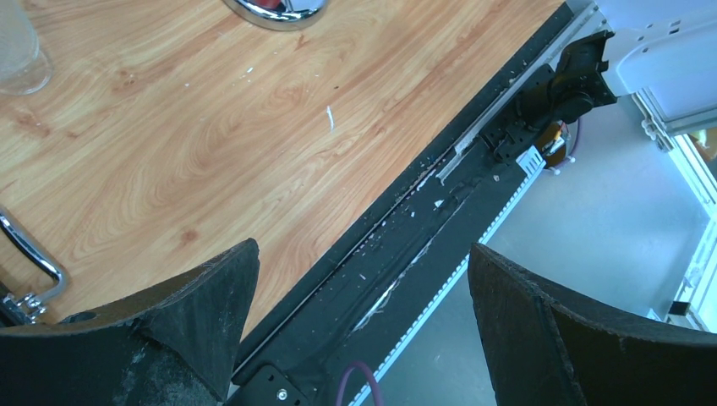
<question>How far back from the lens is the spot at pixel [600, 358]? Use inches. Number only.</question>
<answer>2.6</answer>
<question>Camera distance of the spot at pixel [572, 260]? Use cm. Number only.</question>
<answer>58.1</answer>
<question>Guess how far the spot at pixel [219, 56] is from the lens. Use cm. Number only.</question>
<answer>40.4</answer>
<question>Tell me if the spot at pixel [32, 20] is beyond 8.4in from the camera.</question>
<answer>Yes.</answer>
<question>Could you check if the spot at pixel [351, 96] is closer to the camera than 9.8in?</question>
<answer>No.</answer>
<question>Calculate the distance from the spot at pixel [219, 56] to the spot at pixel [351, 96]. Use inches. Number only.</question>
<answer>6.2</answer>
